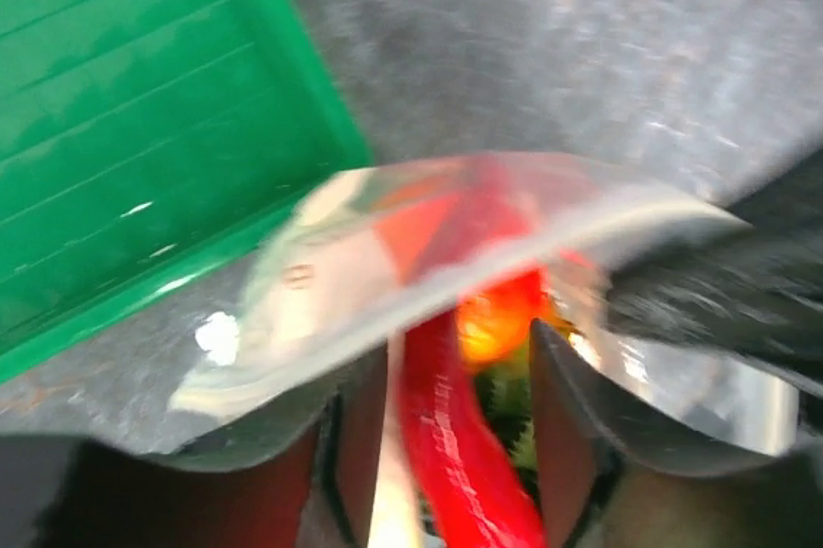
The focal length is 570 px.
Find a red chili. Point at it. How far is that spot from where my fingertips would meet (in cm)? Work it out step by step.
Where the fingertips would meet: pixel (457, 336), depth ≈ 14.9 cm
Red chili: pixel (486, 519), depth ≈ 16.6 cm
Ahead = object depth − fingertip depth = 16.6 − 14.9 = 1.7 cm
Right of the fingertips ≈ 0.8 cm
Down from the fingertips ≈ 5.6 cm
Distance = √(ahead² + right² + down²) = √(1.7² + 0.8² + 5.6²) = 5.9 cm
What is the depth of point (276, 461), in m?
0.068
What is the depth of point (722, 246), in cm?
10.4
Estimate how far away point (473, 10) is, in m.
0.332
